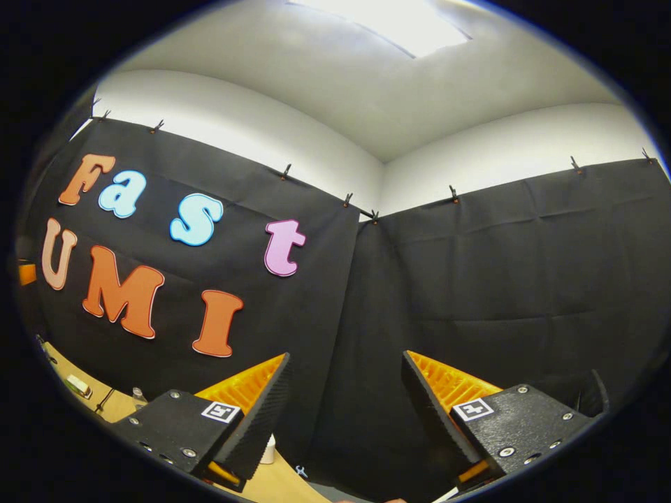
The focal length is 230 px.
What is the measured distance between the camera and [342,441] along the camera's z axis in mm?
578

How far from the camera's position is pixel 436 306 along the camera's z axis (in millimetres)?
705

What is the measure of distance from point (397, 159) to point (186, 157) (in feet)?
6.360

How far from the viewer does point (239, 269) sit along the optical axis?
75.6 cm

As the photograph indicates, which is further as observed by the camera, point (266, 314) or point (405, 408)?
point (266, 314)

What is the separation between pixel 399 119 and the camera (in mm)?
1676

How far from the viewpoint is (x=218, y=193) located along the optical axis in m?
0.750

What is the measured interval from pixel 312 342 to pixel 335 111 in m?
2.051

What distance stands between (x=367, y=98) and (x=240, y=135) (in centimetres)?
107.1

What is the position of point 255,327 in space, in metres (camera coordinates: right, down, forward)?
(-0.289, 0.301, 0.747)

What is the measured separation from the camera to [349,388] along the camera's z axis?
0.719 metres

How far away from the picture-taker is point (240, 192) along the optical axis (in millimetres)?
797

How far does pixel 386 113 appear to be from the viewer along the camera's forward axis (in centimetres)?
164.7

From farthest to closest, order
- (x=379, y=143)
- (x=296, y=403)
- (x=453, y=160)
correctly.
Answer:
(x=379, y=143) → (x=453, y=160) → (x=296, y=403)

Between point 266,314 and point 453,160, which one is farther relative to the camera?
point 453,160

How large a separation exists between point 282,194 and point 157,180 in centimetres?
52.0

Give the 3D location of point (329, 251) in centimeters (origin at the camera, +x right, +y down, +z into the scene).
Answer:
(-2.4, -0.4, 94.8)

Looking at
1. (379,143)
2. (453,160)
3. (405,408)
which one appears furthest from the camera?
(379,143)

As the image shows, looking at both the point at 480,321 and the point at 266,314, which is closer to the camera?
the point at 480,321

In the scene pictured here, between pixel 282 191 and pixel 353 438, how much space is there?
1130 millimetres

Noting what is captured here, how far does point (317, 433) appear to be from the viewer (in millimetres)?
659

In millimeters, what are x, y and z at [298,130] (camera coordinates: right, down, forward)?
(-305, -1157, 1666)

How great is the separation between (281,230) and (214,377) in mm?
678
